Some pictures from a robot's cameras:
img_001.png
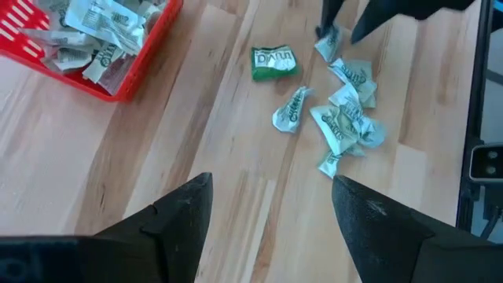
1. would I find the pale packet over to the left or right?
left
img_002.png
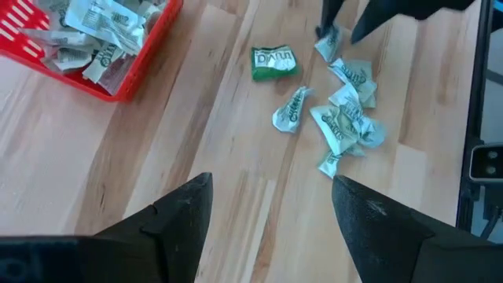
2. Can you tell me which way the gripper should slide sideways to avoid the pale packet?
right
